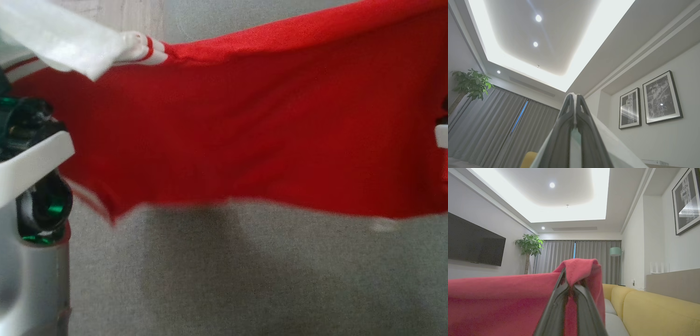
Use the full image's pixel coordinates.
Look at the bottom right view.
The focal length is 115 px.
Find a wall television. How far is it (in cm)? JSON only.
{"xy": [469, 241], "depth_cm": 202.6}
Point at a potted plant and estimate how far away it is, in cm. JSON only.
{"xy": [529, 245], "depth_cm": 332.2}
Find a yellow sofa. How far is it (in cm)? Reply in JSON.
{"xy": [654, 307], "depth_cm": 67.2}
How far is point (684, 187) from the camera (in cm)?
115.3
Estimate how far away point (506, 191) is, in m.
2.431
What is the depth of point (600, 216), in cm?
295.8
